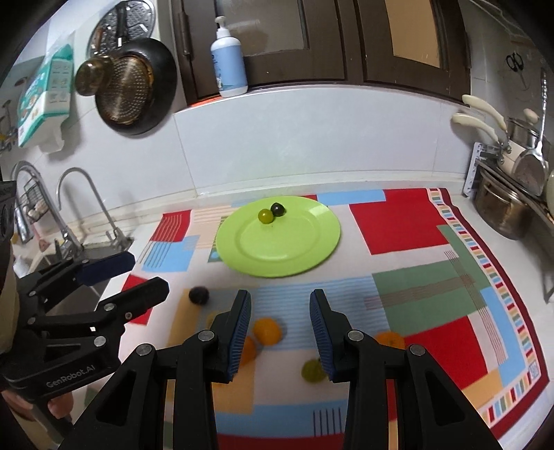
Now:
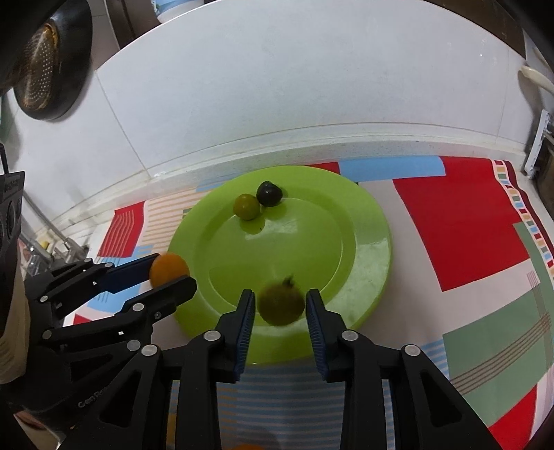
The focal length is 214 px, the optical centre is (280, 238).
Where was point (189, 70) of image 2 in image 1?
[237, 133]
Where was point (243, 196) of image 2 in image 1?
[263, 210]
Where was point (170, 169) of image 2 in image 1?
[213, 191]
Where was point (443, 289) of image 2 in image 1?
[372, 254]
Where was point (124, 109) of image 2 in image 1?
[190, 146]
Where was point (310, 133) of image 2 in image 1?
[301, 178]
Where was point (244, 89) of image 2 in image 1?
[266, 149]
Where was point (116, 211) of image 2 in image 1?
[164, 214]
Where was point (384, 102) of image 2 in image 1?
[345, 158]
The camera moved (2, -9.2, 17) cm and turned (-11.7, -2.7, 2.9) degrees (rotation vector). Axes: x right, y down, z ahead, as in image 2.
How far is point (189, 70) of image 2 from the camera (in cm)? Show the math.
In image 1: (237, 133)
Lens distortion: too large to triangulate
Depth ≈ 16.7 cm
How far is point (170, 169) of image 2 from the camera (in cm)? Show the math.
In image 1: (213, 191)
Lens distortion: too large to triangulate
Depth ≈ 27.3 cm
